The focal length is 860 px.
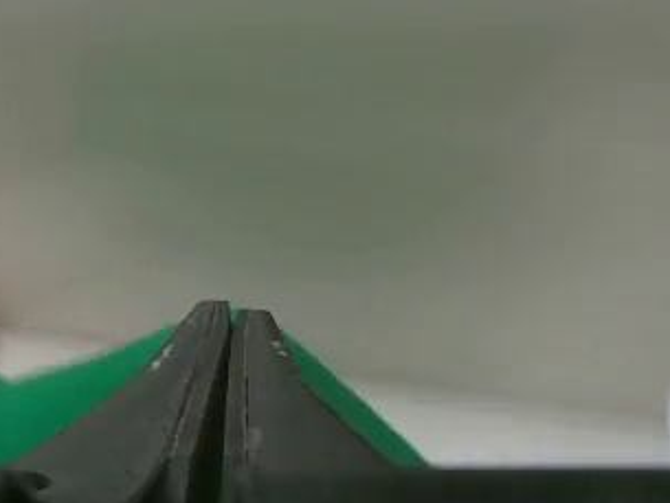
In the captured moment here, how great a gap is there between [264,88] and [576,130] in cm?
21.2

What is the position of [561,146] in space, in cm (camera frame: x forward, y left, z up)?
(57.7, -14.7, 6.9)

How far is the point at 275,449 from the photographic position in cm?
8.6

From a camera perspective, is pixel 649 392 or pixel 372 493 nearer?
pixel 372 493

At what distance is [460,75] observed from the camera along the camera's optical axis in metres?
0.562

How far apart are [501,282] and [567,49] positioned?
7.78 inches

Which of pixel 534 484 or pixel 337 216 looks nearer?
pixel 534 484

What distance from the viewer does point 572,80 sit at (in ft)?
1.785

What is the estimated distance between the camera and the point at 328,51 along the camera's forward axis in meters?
0.576

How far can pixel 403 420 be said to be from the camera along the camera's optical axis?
784mm

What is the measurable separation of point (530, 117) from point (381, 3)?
12.2 centimetres

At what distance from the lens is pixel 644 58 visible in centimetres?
52.4

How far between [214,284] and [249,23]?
259 millimetres

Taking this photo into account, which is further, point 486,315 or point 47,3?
point 486,315

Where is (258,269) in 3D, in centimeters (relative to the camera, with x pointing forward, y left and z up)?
(72.6, 6.6, -1.5)

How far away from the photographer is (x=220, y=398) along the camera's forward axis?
12.2 cm

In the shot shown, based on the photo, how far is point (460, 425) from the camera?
0.770m

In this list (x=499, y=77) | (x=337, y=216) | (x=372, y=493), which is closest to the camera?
(x=372, y=493)

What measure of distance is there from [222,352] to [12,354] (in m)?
0.832

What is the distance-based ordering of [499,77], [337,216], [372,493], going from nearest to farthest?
[372,493] → [499,77] → [337,216]

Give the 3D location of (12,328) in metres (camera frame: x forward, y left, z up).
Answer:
(0.883, 0.341, -0.081)

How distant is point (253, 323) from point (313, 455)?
0.052 m

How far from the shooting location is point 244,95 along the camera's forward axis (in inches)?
24.24
